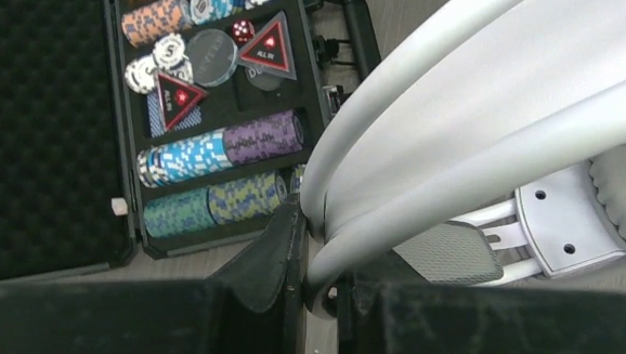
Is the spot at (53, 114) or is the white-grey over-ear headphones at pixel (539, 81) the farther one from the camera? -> the spot at (53, 114)
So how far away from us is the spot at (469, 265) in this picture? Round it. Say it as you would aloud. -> seventeen centimetres
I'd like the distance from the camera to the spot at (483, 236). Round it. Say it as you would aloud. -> nineteen centimetres
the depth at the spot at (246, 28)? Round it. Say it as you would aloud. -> forty-six centimetres
